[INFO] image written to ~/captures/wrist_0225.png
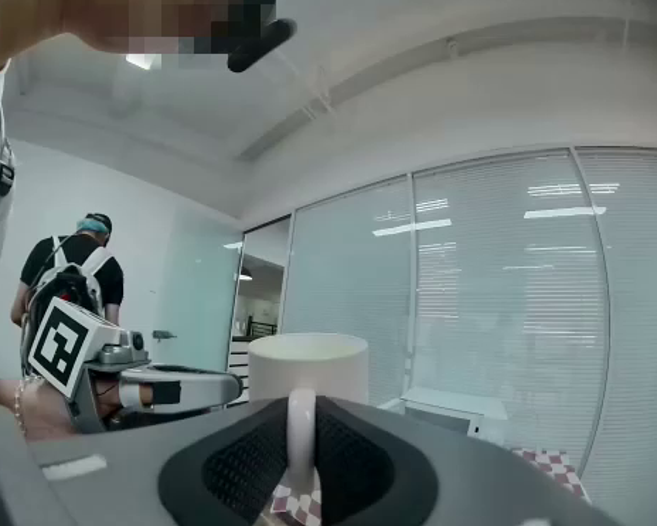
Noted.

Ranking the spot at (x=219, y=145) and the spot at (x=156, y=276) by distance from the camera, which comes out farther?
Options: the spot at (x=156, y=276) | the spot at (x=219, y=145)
the spot at (x=219, y=145)
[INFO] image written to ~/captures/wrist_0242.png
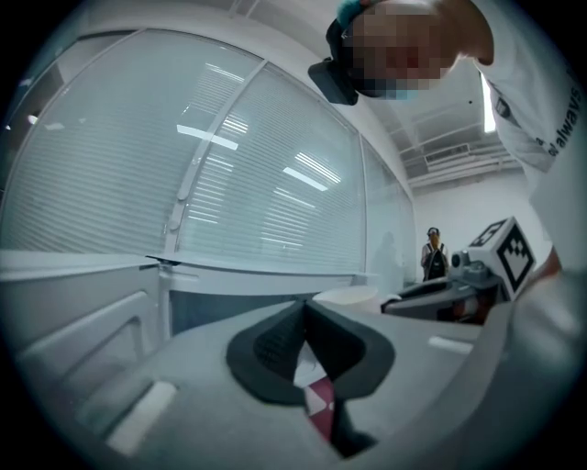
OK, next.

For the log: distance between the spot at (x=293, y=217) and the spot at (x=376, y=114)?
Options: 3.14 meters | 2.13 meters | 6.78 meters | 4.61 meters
3.14 meters
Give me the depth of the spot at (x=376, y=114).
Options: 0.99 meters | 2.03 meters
2.03 meters
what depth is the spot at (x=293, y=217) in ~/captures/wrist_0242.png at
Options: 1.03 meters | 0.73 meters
0.73 meters
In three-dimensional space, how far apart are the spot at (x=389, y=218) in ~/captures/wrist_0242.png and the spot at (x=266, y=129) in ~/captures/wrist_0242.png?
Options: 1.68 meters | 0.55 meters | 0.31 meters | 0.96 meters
1.68 meters
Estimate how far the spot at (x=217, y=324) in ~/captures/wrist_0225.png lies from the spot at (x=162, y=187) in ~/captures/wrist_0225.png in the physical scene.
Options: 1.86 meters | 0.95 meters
1.86 meters
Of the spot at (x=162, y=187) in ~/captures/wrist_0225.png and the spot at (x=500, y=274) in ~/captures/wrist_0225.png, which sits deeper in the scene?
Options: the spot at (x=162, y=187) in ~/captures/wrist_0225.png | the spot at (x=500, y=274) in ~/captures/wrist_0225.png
the spot at (x=162, y=187) in ~/captures/wrist_0225.png
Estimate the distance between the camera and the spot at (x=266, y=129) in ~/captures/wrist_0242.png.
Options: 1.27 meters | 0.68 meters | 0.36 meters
0.68 meters
